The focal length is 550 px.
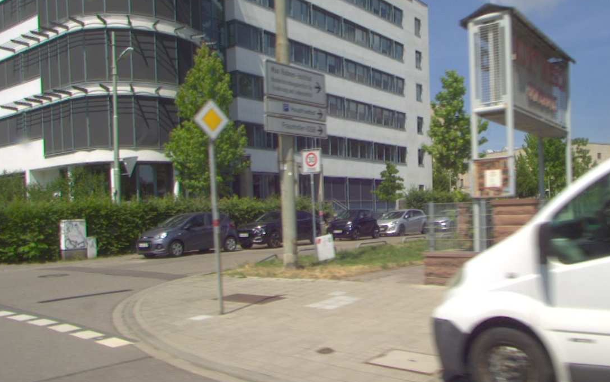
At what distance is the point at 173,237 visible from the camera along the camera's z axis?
19.2 meters

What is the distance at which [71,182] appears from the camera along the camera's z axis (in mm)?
23759

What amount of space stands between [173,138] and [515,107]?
1985cm

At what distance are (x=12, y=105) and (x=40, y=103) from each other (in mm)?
3479

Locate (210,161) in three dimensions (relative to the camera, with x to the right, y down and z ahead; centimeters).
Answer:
(-429, -126, 2647)

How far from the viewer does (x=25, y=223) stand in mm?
19506

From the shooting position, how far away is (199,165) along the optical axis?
26.2 meters

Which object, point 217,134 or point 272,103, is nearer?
point 217,134

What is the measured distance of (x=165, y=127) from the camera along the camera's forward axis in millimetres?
28715

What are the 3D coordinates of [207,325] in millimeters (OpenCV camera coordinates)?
(-1303, 1757, 7592)

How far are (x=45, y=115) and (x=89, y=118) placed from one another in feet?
13.3

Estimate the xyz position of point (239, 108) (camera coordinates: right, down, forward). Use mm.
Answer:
(-4059, -5007, 36270)

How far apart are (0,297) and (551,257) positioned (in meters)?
10.8

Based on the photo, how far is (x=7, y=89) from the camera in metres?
33.7

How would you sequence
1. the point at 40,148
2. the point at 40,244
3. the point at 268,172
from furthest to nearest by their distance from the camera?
1. the point at 268,172
2. the point at 40,148
3. the point at 40,244

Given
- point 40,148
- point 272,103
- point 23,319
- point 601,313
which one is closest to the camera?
point 601,313

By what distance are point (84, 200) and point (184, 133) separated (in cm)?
586

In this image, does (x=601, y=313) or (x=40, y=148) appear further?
(x=40, y=148)

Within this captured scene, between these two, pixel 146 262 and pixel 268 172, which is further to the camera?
pixel 268 172

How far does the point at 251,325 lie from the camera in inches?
295

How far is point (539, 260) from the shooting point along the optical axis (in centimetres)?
393

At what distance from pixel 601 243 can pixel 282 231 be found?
19.2 meters

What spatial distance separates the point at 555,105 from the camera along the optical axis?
37.4ft
